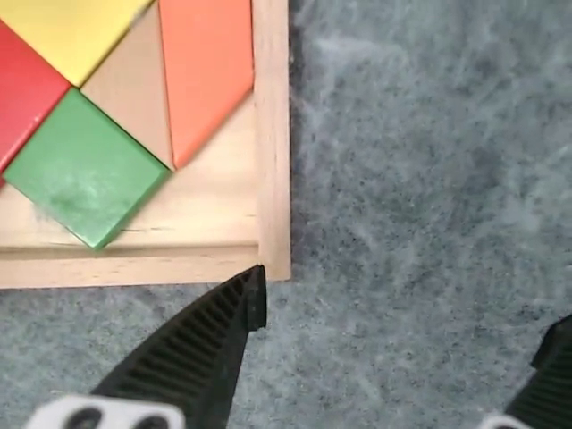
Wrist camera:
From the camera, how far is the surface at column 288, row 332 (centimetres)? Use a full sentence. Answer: Seen from the camera, the surface at column 288, row 332 lies at a depth of 15.2 cm.
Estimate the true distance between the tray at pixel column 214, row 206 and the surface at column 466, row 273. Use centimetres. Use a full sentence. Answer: The vector from the tray at pixel column 214, row 206 to the surface at column 466, row 273 has a length of 9.4 cm.
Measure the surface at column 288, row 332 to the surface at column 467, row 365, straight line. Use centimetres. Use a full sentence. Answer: The segment joining the surface at column 288, row 332 and the surface at column 467, row 365 has a length of 7.1 cm.
